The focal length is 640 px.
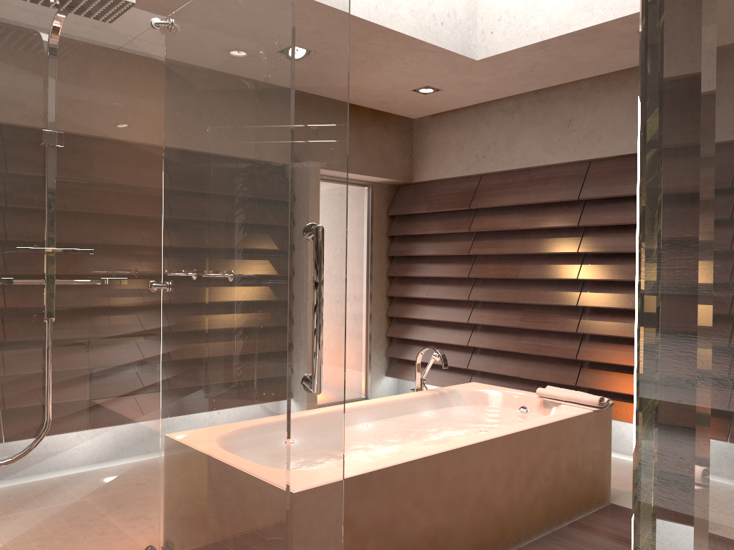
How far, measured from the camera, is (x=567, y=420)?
2.99 m

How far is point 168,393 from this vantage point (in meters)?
1.46

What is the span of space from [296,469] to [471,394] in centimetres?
228

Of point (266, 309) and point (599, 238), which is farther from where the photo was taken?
point (599, 238)

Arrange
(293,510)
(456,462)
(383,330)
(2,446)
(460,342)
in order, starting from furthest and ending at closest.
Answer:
(383,330) > (460,342) > (456,462) > (293,510) > (2,446)

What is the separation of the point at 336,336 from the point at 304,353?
0.29 ft

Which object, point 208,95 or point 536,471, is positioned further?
point 536,471

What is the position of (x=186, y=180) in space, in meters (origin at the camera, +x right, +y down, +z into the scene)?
(-0.42, -0.22, 1.47)

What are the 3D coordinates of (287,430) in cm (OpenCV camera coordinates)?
(-19, 38, 154)

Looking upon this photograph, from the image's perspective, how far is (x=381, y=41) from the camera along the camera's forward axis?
143 inches

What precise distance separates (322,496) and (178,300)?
23.4 inches

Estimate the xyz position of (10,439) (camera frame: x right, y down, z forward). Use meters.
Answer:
(-0.77, 0.35, 1.37)

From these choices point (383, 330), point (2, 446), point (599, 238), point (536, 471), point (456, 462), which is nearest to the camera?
point (2, 446)

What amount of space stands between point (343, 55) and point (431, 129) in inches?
165

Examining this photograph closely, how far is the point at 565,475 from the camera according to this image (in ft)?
9.80

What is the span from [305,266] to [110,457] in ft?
2.03

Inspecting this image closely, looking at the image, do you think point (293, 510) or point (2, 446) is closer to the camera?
point (2, 446)

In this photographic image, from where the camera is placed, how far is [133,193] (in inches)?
56.5

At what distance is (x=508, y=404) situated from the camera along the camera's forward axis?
3609mm

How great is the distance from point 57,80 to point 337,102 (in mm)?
629

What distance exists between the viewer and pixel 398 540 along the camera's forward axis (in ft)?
7.39

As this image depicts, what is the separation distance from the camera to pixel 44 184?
138 centimetres

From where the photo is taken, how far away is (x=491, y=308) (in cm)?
515
